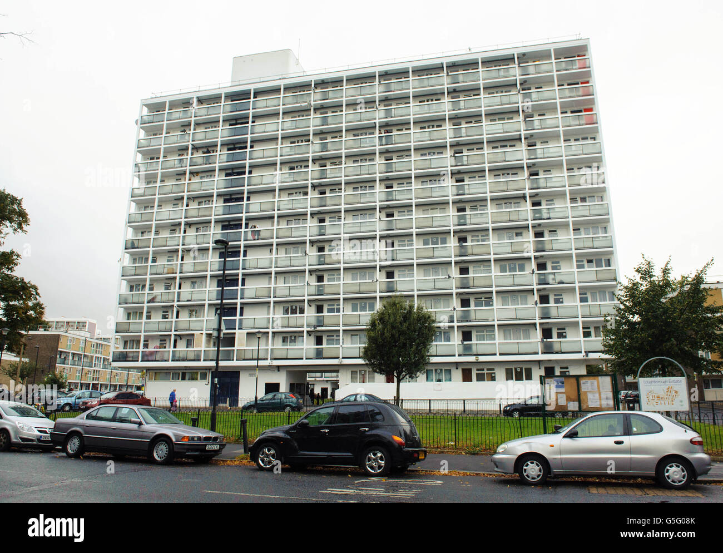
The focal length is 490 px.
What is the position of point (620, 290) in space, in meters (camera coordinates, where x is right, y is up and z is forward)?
(15.74, -0.83, 29.53)

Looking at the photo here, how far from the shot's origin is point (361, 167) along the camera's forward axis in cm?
4994

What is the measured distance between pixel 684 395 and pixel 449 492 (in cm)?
990

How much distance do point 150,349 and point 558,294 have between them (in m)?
39.7

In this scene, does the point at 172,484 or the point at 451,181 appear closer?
the point at 172,484

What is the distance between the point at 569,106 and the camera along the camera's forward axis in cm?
4894

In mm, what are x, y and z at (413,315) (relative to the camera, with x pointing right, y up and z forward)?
(3572, -2655, 33438)

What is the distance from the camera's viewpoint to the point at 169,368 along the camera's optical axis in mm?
49812

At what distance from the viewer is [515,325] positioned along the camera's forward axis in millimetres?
43312

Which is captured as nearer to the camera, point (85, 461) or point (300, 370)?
point (85, 461)

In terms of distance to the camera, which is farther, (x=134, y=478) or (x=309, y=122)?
(x=309, y=122)

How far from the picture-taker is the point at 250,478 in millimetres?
11125

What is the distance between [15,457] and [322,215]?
129 ft

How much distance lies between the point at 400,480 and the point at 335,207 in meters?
40.3

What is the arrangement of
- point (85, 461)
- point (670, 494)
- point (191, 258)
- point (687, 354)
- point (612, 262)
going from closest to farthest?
1. point (670, 494)
2. point (85, 461)
3. point (687, 354)
4. point (612, 262)
5. point (191, 258)

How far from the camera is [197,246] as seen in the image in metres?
50.4

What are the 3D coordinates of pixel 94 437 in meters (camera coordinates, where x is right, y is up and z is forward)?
(-7.62, -4.58, 13.91)

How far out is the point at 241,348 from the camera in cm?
4669

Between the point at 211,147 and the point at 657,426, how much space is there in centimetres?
5430

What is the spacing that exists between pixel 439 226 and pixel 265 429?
3079cm

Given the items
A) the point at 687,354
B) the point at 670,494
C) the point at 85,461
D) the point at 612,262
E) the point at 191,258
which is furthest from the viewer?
the point at 191,258

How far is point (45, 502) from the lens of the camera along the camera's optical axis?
26.0 ft

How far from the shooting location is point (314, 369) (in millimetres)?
47156
